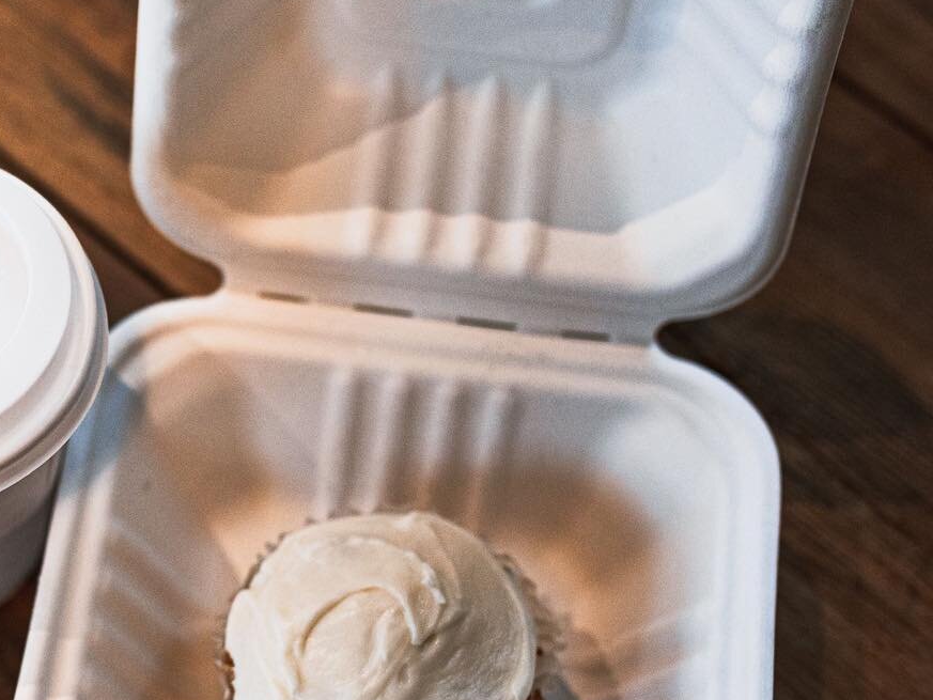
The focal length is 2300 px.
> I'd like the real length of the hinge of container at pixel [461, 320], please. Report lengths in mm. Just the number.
89
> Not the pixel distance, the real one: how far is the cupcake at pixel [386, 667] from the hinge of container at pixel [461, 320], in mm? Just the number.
92
